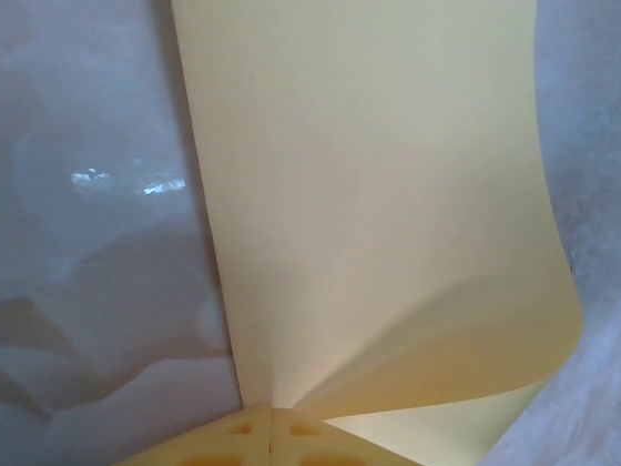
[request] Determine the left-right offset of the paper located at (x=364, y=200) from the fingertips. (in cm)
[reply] 2.0 cm right, roughly.
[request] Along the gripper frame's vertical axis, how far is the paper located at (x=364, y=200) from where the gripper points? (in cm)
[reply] Go 4.4 cm up.
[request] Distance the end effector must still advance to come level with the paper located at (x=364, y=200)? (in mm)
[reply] Around 22 mm to go.
